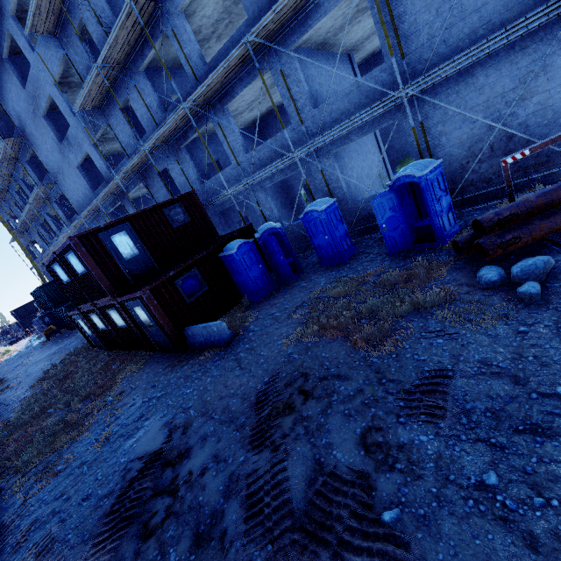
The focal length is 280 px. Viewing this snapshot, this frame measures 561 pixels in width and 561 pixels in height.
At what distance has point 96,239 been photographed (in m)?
10.5

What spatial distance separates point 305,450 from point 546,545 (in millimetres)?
2702

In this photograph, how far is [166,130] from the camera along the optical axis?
46.0 feet

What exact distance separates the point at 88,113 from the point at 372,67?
755 inches

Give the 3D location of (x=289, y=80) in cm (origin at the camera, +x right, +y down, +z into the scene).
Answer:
(36, -789, 1105)

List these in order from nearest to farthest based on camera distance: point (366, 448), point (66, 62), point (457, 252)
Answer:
point (366, 448) → point (457, 252) → point (66, 62)

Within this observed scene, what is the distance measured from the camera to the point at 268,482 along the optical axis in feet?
13.5

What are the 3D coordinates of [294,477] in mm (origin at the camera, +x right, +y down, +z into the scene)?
(206, 2797, 3986)

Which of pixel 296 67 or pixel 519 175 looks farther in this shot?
pixel 296 67

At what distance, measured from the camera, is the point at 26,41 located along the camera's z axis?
17.8m

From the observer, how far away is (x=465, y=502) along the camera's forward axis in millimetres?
2916

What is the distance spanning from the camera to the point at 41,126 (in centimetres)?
2192

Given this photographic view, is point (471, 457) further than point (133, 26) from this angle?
No

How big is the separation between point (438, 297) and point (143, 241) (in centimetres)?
1103

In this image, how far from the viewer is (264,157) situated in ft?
43.8

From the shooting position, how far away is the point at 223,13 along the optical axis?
564 inches

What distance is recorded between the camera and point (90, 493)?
18.4ft

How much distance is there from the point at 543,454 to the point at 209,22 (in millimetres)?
20047

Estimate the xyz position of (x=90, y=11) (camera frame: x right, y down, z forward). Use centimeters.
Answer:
(-961, -1360, 1420)

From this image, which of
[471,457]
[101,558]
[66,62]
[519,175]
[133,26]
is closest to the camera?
[471,457]

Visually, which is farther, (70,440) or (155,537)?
(70,440)

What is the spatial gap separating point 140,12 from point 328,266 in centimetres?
1337

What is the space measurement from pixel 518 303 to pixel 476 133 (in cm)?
689
